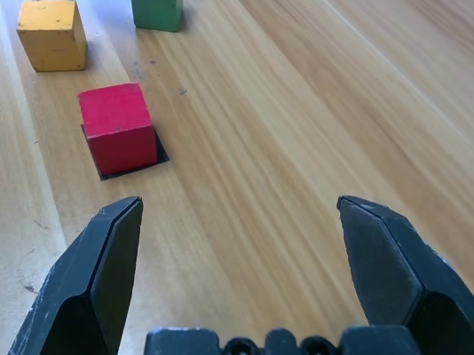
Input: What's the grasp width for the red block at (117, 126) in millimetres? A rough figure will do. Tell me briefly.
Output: About 40 millimetres across.
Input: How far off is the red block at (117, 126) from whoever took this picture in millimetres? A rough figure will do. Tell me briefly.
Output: Maybe 210 millimetres.
